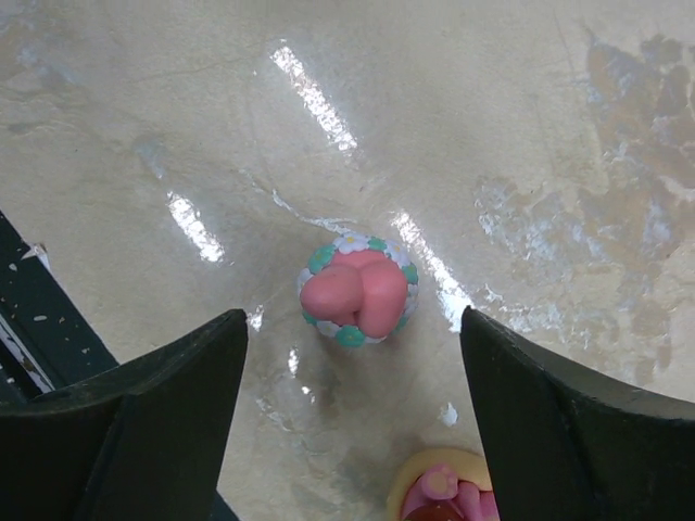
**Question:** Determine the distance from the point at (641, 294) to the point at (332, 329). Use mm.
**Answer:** As the crow flies, the point at (641, 294) to the point at (332, 329) is 153 millimetres.

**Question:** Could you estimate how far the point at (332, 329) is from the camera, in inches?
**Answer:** The camera is separated from the point at (332, 329) by 5.8 inches.

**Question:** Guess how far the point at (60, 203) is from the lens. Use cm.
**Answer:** From the lens, the point at (60, 203) is about 19.3 centimetres away.

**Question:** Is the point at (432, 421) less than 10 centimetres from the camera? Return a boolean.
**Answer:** false

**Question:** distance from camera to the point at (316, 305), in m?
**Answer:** Seen from the camera, the point at (316, 305) lies at a depth of 0.120 metres.

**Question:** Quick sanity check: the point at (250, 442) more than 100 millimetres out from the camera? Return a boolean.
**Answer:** true

